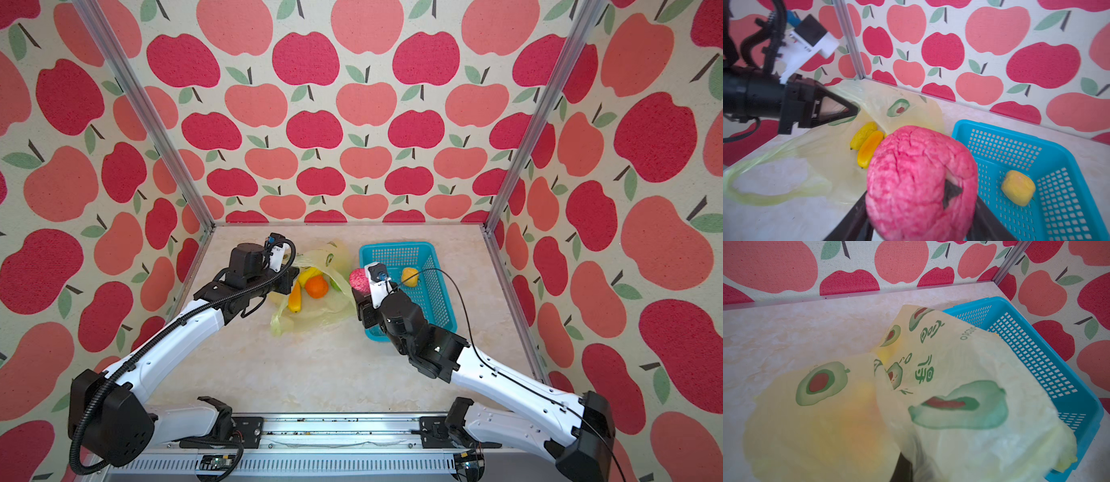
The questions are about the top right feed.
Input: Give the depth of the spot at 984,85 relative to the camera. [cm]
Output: Approx. 56.1cm
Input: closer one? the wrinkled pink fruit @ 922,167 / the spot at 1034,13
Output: The wrinkled pink fruit @ 922,167
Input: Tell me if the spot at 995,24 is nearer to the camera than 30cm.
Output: Nope
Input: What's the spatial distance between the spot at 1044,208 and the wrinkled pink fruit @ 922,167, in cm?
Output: Approx. 41.0cm
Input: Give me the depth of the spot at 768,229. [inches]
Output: Approx. 12.2in
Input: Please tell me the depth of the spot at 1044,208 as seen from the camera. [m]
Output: Approx. 0.309m
